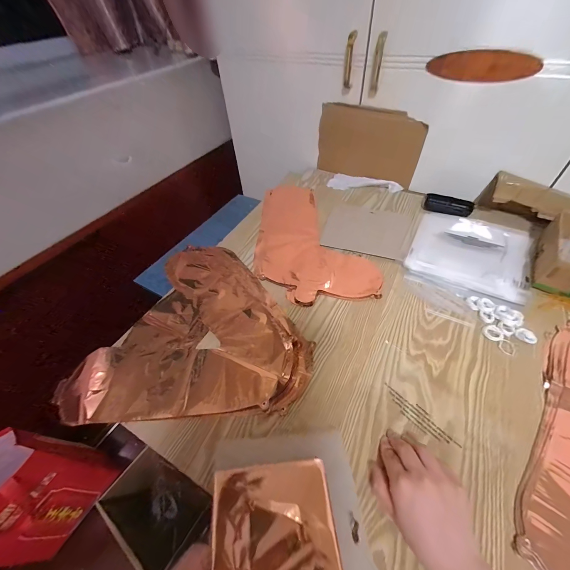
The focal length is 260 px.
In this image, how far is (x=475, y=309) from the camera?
1.576ft

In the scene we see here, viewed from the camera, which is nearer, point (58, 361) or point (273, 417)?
point (273, 417)

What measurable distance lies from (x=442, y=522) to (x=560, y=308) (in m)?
0.440

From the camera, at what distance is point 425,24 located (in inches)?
21.89

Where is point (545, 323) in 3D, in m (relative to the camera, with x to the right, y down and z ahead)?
(0.447, 0.065, 0.455)

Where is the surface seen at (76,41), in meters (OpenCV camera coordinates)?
(-1.086, -1.269, 1.382)

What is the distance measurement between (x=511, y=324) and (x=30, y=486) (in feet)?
3.998

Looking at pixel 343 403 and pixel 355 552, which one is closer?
pixel 355 552

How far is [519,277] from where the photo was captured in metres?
0.516

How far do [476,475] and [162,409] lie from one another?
1.406ft

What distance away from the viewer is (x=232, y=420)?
1.251ft

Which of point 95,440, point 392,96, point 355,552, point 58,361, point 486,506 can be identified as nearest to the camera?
point 355,552

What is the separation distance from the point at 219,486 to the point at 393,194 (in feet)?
2.467

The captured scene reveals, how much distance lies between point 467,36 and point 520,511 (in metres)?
0.808

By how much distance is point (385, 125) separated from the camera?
2.245 ft

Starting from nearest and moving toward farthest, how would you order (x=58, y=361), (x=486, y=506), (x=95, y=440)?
(x=486, y=506), (x=58, y=361), (x=95, y=440)

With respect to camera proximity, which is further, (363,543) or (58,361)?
(58,361)

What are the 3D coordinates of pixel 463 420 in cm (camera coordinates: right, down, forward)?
(24.8, 18.7, 36.7)

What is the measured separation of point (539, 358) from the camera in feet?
1.360

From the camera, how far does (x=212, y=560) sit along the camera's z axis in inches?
10.40

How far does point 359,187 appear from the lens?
0.763m

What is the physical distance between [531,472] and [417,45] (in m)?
0.796

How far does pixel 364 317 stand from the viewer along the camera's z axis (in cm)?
48.4
